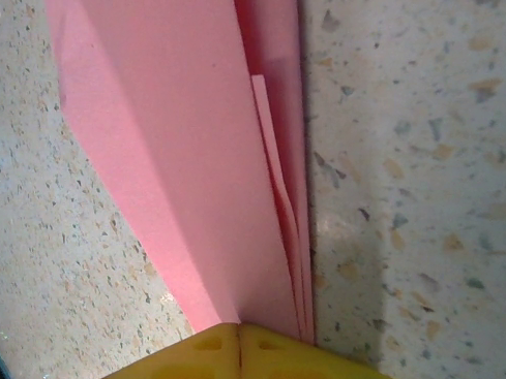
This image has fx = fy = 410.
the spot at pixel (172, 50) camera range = 8.2 centimeters
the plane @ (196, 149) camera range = 8.5 centimeters
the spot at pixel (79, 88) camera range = 11.7 centimeters
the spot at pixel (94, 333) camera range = 15.9 centimeters
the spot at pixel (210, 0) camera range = 7.1 centimeters
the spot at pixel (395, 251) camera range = 6.2 centimeters
